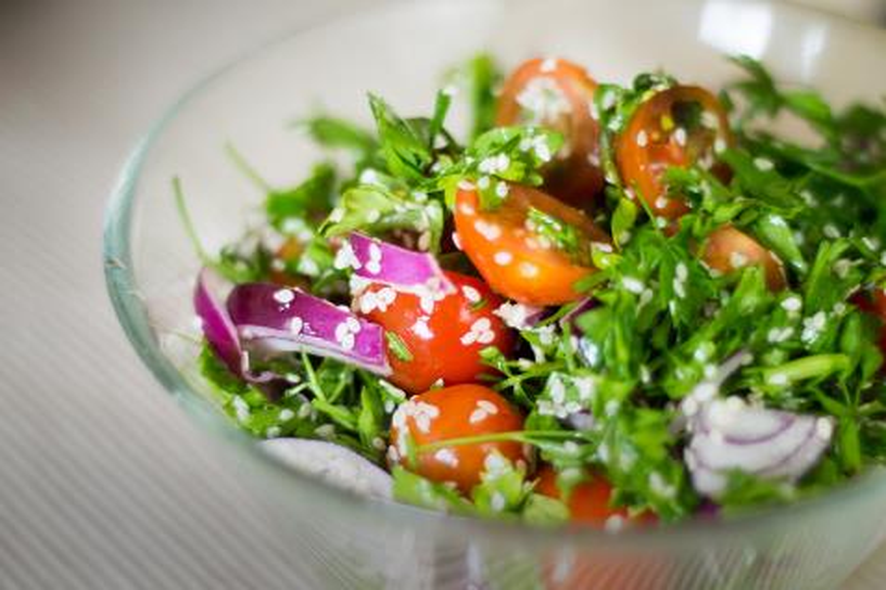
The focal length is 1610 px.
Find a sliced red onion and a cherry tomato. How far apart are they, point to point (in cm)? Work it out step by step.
Sliced red onion: pixel (304, 327), depth ≈ 30.5 cm
Cherry tomato: pixel (438, 333), depth ≈ 30.0 cm
Difference across the image ≈ 2.5 cm
Depth difference = 30.5 − 30.0 = 0.5 cm
Straight-line distance = √(difference across the image² + depth difference²) = √(2.5² + 0.5²) = 2.5 cm
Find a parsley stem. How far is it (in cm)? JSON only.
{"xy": [501, 438], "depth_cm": 28.4}
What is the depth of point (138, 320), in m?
0.29
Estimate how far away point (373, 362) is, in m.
0.30
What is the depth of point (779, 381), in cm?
28.2
